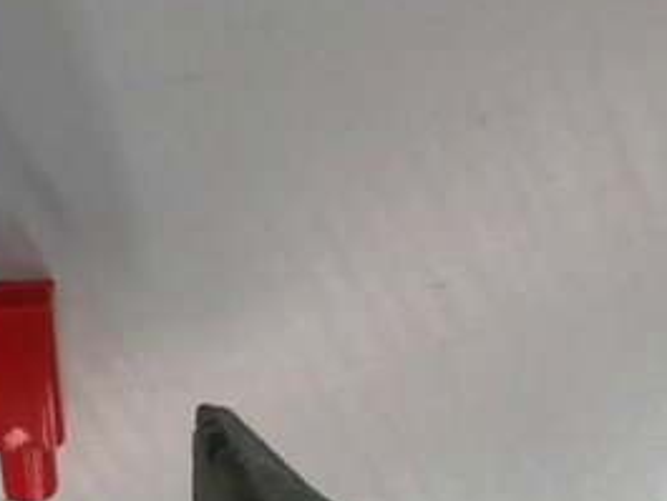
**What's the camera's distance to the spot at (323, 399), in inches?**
Roughly 6.9in.

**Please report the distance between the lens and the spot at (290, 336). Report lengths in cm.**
Roughly 17.1cm.

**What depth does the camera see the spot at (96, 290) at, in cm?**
Roughly 16.2cm.

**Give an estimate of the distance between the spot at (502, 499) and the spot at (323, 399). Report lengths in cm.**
Roughly 3.6cm.

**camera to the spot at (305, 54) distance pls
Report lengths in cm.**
Roughly 15.7cm.

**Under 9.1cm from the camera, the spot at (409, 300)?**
No.

